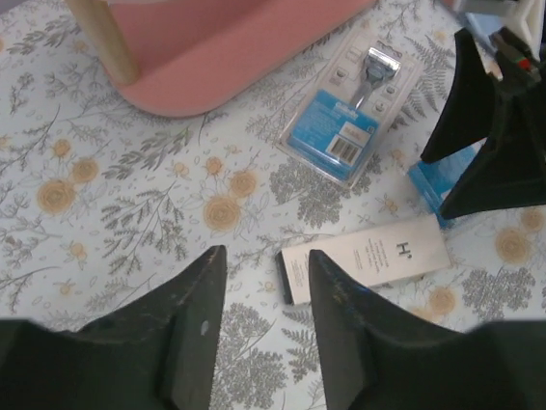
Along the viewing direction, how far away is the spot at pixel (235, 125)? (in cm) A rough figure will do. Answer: That's 44cm.
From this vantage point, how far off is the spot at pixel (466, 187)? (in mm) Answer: Close to 294mm.
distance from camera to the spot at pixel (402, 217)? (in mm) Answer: It's roughly 424mm from the lens.
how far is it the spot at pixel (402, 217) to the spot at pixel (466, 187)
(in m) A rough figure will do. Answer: Close to 0.13m.
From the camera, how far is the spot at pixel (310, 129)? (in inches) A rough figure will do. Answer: The camera is 17in from the spot at pixel (310, 129).
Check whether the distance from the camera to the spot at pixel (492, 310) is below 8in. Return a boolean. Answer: false
